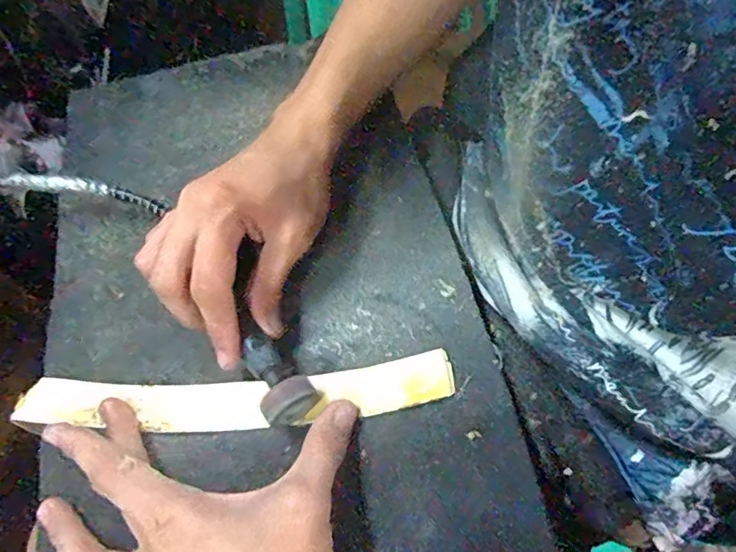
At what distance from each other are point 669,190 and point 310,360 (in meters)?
0.224

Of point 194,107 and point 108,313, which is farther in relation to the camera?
point 194,107

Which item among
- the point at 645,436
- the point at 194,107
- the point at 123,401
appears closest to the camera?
the point at 645,436

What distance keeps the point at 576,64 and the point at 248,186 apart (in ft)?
0.621

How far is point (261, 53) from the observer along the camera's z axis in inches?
18.95

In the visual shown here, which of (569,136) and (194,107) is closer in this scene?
(569,136)

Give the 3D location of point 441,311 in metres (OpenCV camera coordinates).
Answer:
(0.049, 0.023, 0.335)

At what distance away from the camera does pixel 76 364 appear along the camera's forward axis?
1.162ft

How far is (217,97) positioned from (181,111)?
3.3 cm

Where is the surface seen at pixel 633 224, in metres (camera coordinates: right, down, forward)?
(0.122, -0.024, 0.229)

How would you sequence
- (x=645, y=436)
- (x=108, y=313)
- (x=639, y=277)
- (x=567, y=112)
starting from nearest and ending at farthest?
(x=567, y=112) < (x=639, y=277) < (x=645, y=436) < (x=108, y=313)

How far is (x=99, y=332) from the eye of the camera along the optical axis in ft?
1.201

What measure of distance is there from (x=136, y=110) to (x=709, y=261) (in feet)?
1.475

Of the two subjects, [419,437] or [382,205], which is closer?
[419,437]

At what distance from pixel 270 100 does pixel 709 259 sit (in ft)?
1.212

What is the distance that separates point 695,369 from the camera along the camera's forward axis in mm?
255

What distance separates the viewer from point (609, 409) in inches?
11.57

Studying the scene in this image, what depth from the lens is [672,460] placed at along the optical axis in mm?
290

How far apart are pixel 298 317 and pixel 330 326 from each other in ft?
0.076

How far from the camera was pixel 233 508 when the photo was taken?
0.832ft

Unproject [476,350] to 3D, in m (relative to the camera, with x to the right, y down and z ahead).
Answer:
(0.068, 0.047, 0.321)

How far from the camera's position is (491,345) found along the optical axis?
1.058ft

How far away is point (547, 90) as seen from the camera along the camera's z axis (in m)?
0.219
